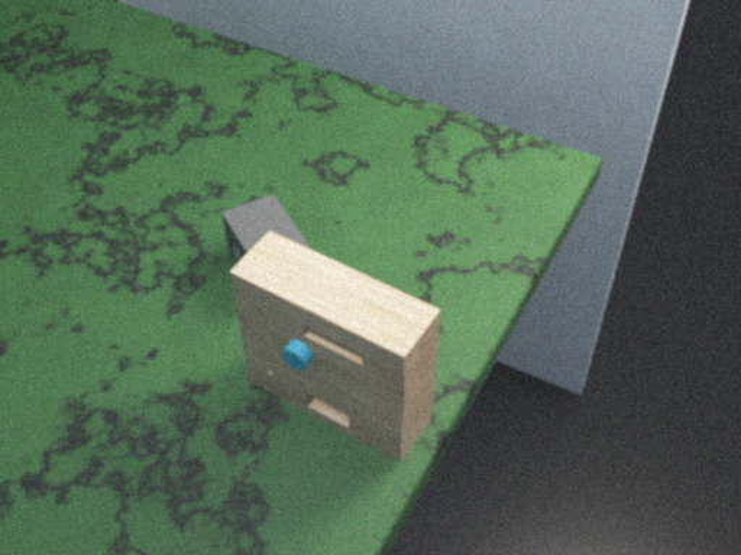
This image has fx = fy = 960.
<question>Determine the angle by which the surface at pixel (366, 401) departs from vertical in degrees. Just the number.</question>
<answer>0</answer>
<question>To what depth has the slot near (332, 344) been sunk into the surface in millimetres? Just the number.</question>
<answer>5</answer>
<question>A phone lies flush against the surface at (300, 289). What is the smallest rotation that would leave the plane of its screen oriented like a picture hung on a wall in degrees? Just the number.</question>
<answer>90</answer>
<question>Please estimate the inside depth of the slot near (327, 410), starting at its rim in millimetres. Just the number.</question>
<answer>9</answer>
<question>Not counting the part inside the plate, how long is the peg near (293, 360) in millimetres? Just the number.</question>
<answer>11</answer>
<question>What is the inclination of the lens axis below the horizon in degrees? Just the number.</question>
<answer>48</answer>
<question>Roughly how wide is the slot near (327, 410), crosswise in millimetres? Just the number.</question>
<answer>18</answer>
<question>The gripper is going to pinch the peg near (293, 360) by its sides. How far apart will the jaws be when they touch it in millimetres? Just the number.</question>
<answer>22</answer>
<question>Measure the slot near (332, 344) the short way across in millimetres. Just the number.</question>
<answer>14</answer>
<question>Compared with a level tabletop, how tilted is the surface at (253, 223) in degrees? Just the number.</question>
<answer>0</answer>
